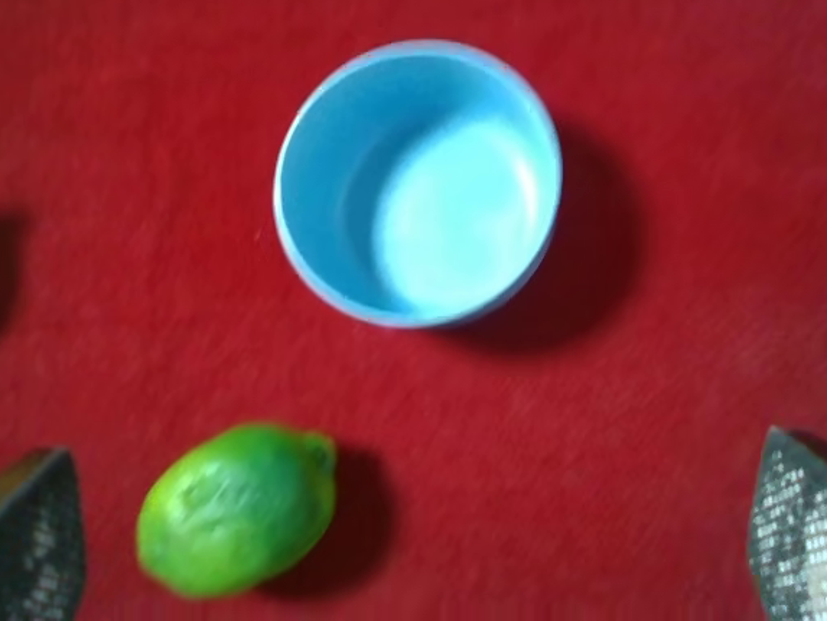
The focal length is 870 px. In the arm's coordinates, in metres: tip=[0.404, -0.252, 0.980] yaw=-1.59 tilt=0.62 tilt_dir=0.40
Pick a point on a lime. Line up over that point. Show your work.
Lime: at (235, 510)
Spot straight below the gripper: (572, 452)
Offset right in the picture ≈ -0.121 m
Offset up in the picture ≈ -0.019 m
Picture right, in the arm's axes = (cos(yaw), sin(yaw)) = (cos(-1.59), sin(-1.59)) = (-0.019, -1.000)
Picture up, in the arm's axes = (-sin(yaw), cos(yaw)) = (1.000, -0.019)
Move = offset right × picture right + offset up × picture up = -0.121 × (-0.019, -1.000) + (-0.019) × (1.000, -0.019) = (-0.017, 0.121) m
Goal = tip + move = (0.404, -0.252) + (-0.017, 0.121) = (0.387, -0.131) m
Length of the move = √((-0.017)² + 0.121²) = 0.122 m
Already lined up (within 0.02 m)? 0.122 ≥ 0.02, so no
